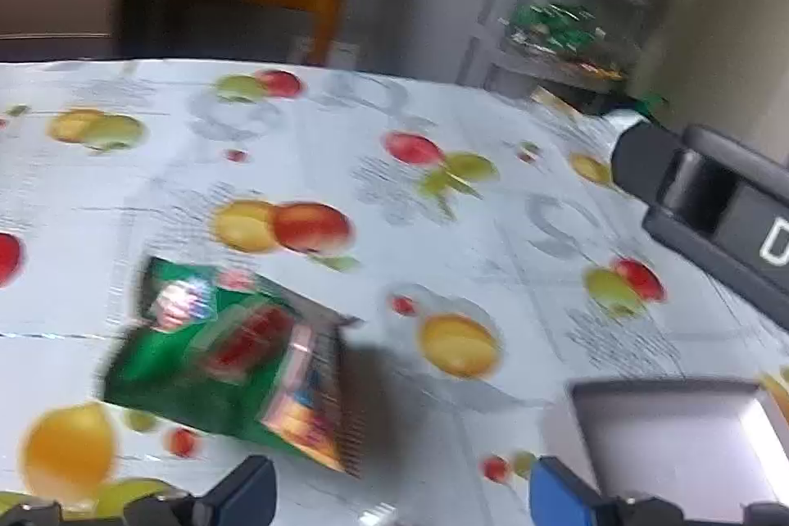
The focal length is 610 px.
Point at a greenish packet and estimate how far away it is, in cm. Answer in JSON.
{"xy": [233, 353], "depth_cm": 26.4}
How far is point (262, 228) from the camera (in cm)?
42.4
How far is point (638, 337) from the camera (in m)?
0.450
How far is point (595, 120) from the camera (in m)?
0.711
